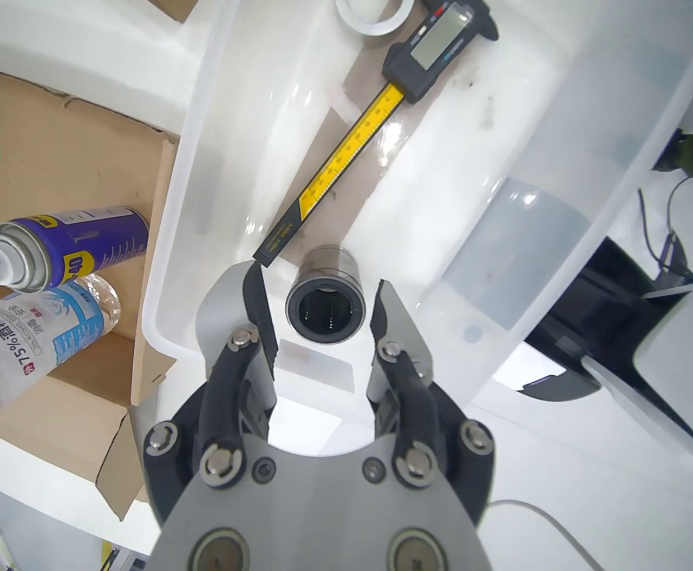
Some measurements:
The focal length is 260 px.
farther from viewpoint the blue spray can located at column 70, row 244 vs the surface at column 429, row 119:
the surface at column 429, row 119
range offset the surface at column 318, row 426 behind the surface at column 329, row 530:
10 inches
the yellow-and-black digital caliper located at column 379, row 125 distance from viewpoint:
7 inches
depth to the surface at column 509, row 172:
8 inches
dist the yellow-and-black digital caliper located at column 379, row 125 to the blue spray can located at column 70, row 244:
8 inches
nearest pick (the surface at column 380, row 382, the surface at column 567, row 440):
the surface at column 380, row 382
